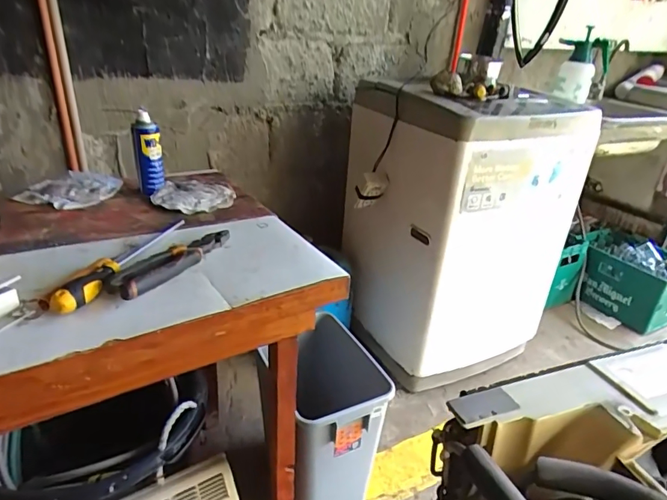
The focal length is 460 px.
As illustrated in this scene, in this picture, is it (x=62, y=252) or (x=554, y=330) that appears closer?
(x=62, y=252)

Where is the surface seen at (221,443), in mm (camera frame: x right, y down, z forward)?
(-303, 524, 1252)

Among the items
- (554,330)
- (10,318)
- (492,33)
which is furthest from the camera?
(554,330)

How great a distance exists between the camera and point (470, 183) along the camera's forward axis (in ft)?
3.782

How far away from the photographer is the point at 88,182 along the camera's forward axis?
93.6cm

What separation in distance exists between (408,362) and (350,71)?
38.69 inches

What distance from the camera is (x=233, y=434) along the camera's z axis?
4.198 ft

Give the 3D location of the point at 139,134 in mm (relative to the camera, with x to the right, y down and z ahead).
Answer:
(-371, -221, 883)

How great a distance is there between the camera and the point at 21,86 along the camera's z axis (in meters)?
1.161

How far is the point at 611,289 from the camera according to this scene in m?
1.961

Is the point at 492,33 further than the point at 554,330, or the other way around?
the point at 554,330

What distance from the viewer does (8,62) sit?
113.5 centimetres

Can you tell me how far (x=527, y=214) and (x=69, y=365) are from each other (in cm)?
119.7

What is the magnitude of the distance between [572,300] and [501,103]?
118.5cm

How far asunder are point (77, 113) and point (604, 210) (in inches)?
91.21

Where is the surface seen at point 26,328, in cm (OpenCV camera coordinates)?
(-36.8, 9.4, 55.4)

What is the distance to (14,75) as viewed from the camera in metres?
1.146

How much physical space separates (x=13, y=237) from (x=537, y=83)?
197.2 centimetres

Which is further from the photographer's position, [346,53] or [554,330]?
[554,330]

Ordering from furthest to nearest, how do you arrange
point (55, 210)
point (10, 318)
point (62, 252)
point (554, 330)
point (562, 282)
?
1. point (562, 282)
2. point (554, 330)
3. point (55, 210)
4. point (62, 252)
5. point (10, 318)

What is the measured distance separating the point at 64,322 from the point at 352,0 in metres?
1.330

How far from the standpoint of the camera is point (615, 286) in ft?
6.430

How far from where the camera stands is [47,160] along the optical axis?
1.244 m
